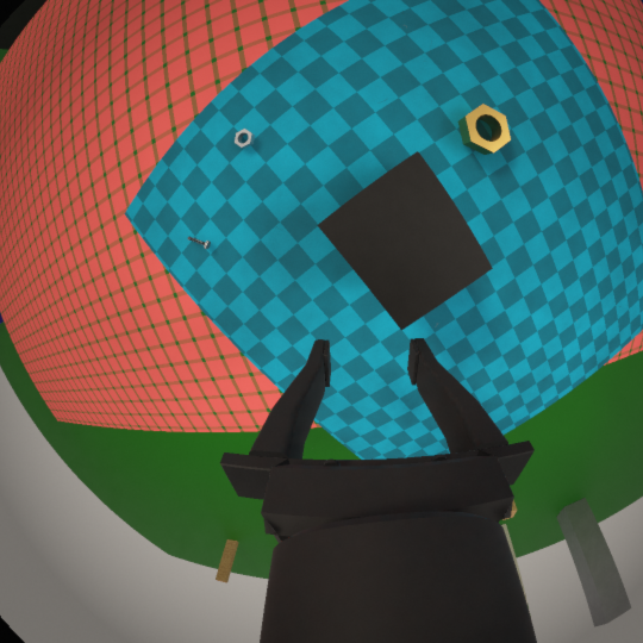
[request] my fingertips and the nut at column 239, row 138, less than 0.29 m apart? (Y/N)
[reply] Y.
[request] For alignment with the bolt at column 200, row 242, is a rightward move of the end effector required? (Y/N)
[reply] N.
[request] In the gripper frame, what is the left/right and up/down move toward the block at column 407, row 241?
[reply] Right by 0.015 m; up by 0.069 m.
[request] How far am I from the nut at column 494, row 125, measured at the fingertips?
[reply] 0.186 m.
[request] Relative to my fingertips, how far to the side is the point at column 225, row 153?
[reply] Left by 0.107 m.
